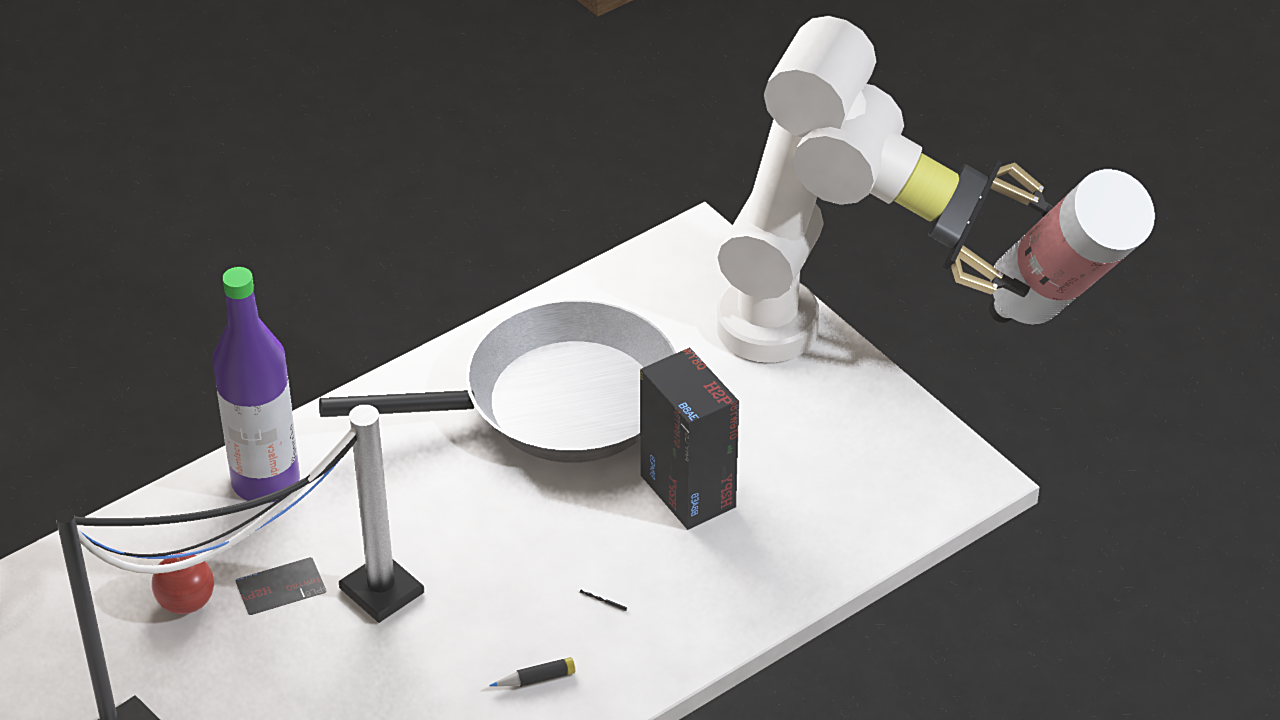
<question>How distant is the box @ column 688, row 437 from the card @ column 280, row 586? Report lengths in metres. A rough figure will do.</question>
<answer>Best guess: 0.5m.</answer>
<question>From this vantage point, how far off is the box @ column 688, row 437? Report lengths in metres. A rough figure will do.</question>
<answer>2.9m from the camera.</answer>
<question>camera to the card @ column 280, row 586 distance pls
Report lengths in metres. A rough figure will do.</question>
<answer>Looks like 3.0m.</answer>
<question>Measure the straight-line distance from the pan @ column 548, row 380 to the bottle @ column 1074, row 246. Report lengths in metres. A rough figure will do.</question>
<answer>Around 0.6m, point to point.</answer>
